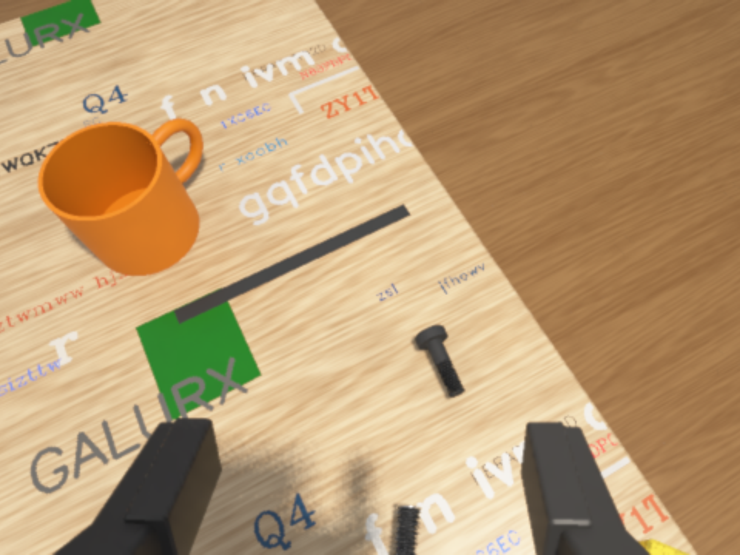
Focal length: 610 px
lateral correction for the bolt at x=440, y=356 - right
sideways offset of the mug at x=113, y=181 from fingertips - 22.9cm left
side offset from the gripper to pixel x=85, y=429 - 21.6cm left
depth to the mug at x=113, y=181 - 47.4cm
